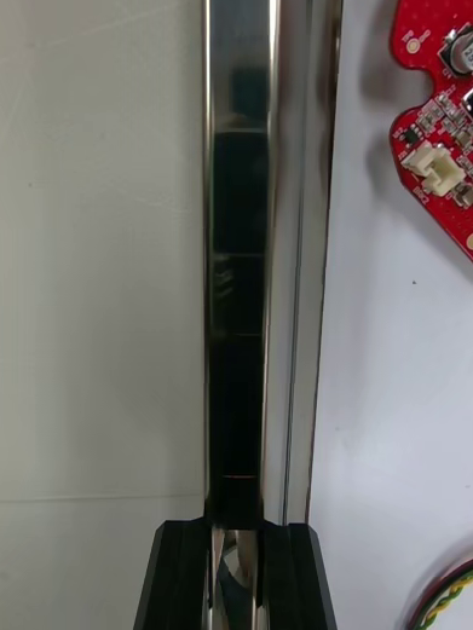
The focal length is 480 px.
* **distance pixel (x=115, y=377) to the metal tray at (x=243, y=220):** 2 in.
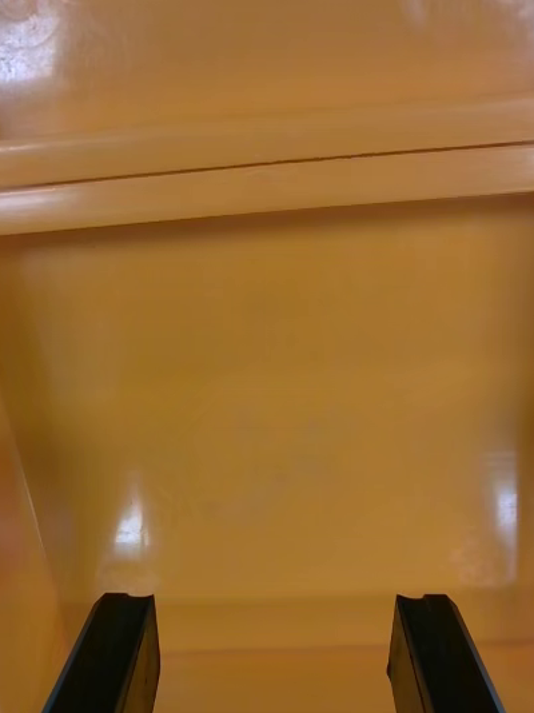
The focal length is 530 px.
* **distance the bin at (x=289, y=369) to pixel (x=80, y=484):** 5 in.
